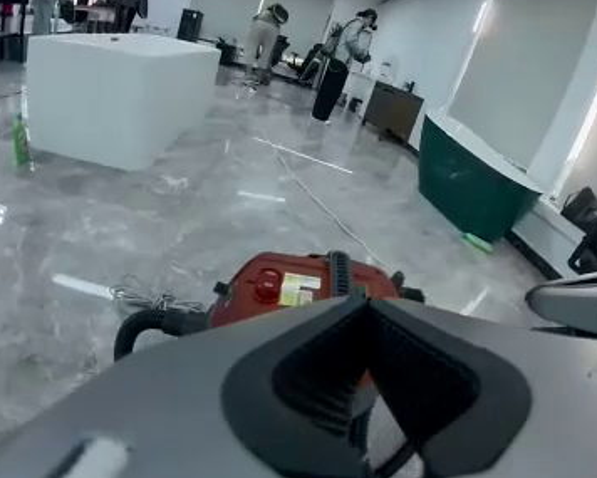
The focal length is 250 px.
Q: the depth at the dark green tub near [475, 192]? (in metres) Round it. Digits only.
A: 1.4
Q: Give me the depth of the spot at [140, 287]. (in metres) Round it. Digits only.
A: 0.8
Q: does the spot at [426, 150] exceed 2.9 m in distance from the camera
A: No
